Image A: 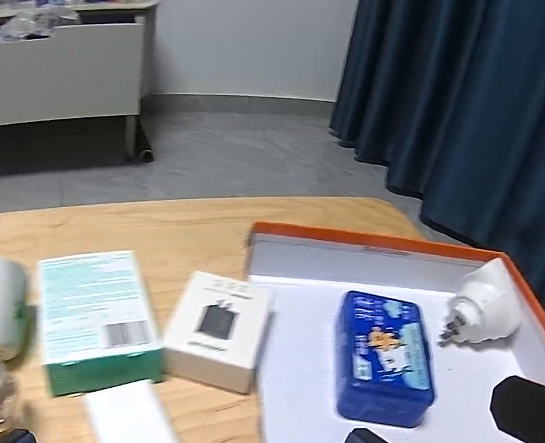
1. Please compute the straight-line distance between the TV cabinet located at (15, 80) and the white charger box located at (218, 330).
Somewhere around 98.2 cm.
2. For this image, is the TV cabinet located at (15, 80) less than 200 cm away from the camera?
yes
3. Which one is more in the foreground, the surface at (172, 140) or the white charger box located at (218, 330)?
The white charger box located at (218, 330) is closest.
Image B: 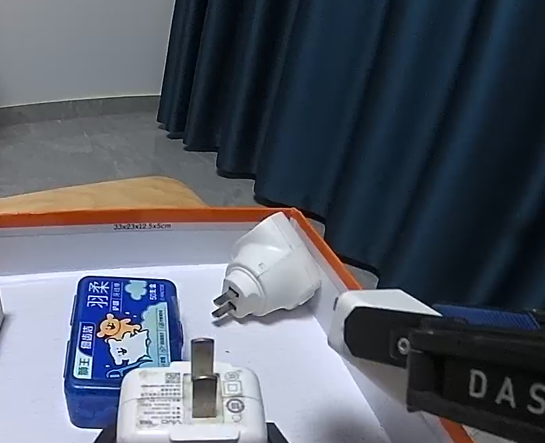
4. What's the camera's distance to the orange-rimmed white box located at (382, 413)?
Close to 26.7 cm.
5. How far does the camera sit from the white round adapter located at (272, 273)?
31.4 cm.
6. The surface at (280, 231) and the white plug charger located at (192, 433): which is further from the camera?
The farther one is the surface at (280, 231).
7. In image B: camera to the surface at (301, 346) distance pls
31.5 cm, roughly.
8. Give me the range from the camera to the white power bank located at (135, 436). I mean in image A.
Its depth is about 22.3 cm.
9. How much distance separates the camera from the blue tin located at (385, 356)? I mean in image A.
Its depth is about 28.7 cm.
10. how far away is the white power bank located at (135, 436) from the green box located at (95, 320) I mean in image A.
Estimated: 8.4 cm.
